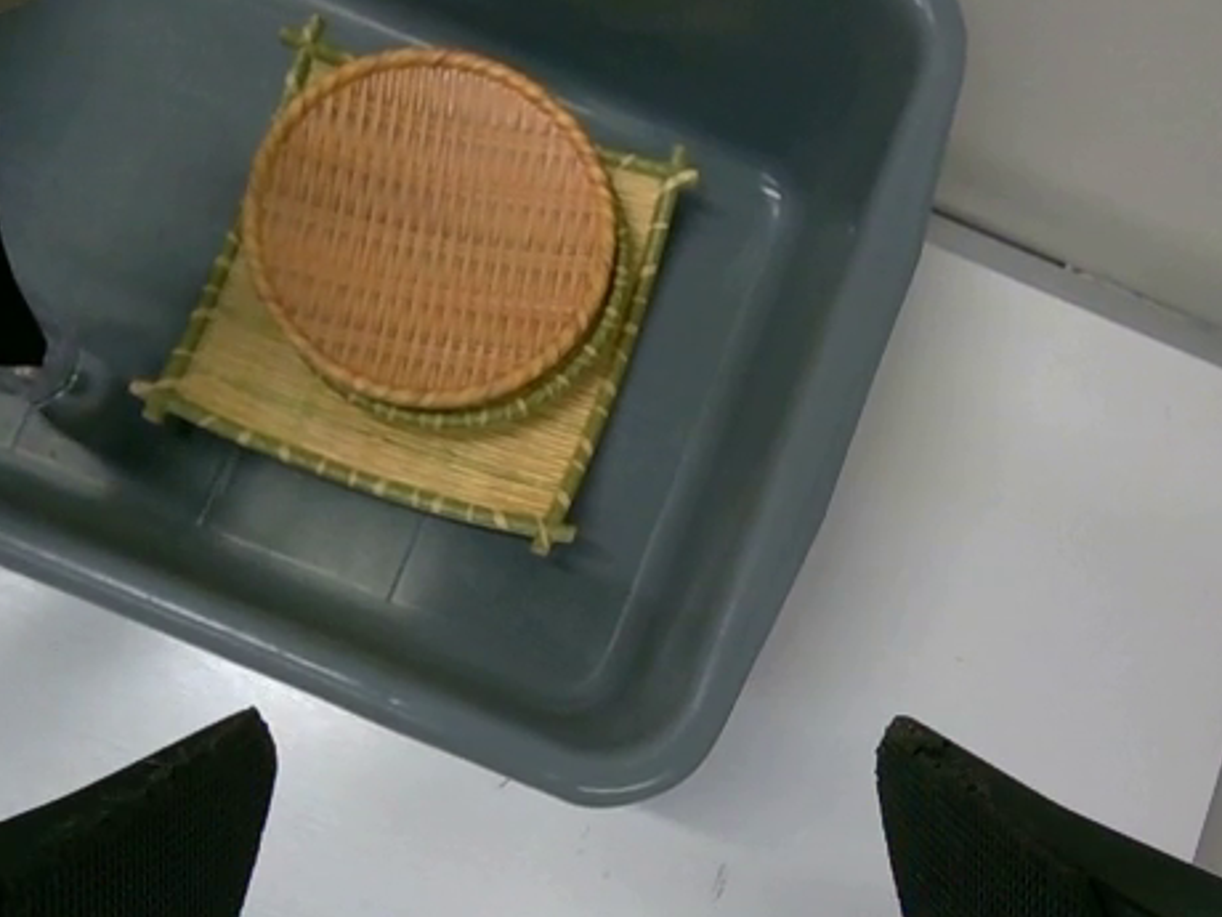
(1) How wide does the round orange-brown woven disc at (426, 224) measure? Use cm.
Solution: around 17.8 centimetres
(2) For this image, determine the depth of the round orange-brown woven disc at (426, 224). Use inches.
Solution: around 20.2 inches
